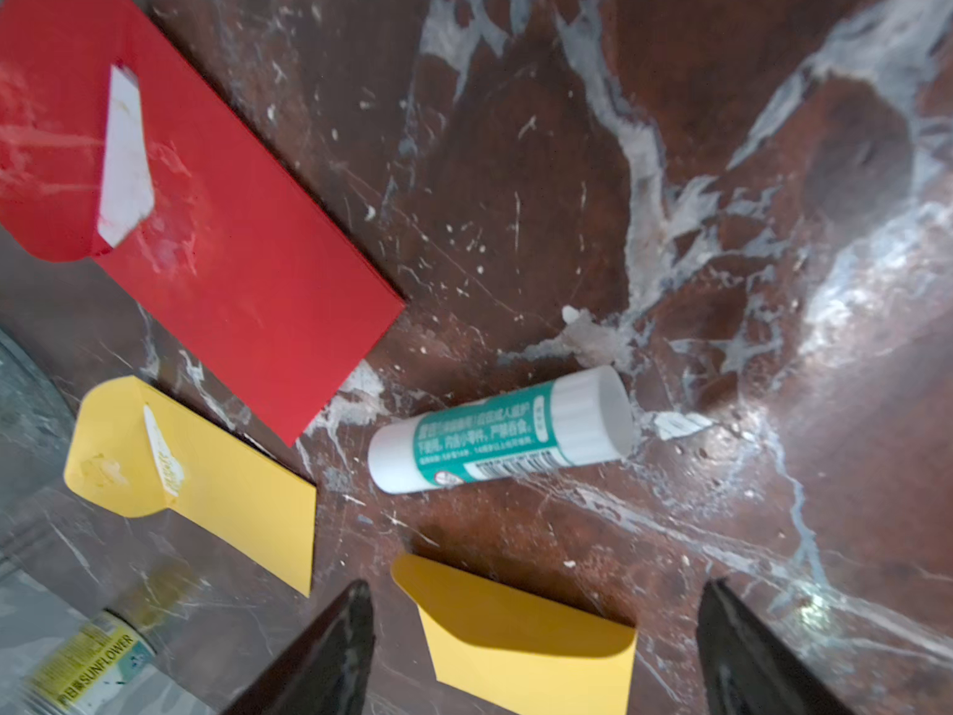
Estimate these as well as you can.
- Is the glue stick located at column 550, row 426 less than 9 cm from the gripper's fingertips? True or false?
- True
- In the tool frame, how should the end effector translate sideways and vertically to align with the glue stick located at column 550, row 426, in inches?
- In the gripper frame, pointing the fingers straight at the glue stick located at column 550, row 426 calls for a shift of 0.1 in right and 0.9 in up.
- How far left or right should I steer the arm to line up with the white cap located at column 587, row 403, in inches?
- For the white cap located at column 587, row 403: 0.5 in right.
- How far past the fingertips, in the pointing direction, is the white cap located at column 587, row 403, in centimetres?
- Still 2.7 cm.
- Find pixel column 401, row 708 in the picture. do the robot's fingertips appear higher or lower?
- The robot's fingertips are higher in the picture.
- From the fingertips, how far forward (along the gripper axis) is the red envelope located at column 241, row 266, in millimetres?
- That'd be 83 mm.
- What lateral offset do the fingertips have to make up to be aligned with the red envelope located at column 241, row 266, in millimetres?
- Just about 105 mm left.
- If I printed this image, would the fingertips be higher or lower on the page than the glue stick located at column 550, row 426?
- In the image, the fingertips appear lower than the glue stick located at column 550, row 426.
